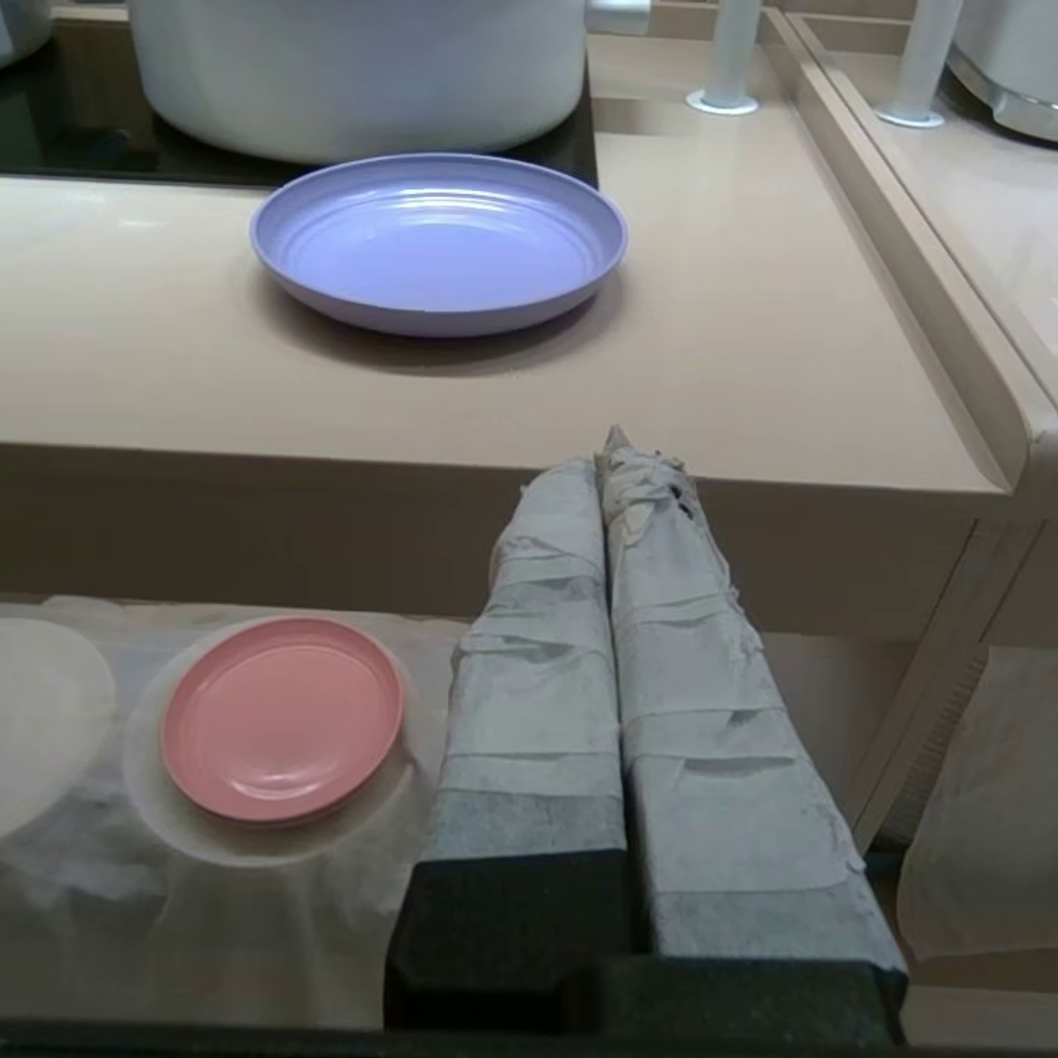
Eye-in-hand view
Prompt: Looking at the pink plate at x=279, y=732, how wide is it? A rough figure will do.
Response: The pink plate at x=279, y=732: about 187 millimeters.

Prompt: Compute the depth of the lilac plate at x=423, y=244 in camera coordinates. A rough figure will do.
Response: I'd say 524 millimeters.

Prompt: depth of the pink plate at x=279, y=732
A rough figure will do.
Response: I'd say 758 millimeters.

